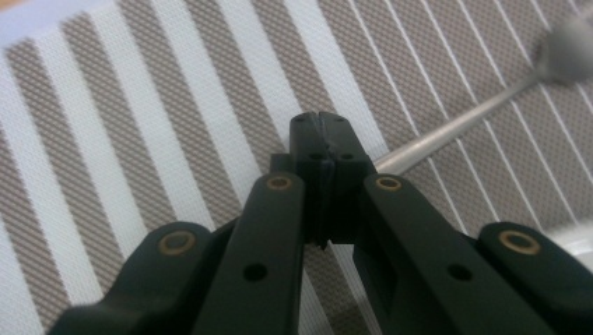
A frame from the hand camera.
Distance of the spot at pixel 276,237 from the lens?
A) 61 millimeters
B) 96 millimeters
A
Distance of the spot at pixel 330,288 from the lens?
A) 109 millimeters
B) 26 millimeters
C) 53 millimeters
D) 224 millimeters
A
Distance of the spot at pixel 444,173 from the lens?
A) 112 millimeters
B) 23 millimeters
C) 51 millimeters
A
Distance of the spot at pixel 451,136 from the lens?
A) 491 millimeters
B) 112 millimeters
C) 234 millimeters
B
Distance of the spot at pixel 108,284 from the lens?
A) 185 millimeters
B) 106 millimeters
B
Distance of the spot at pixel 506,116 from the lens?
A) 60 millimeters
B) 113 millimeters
B
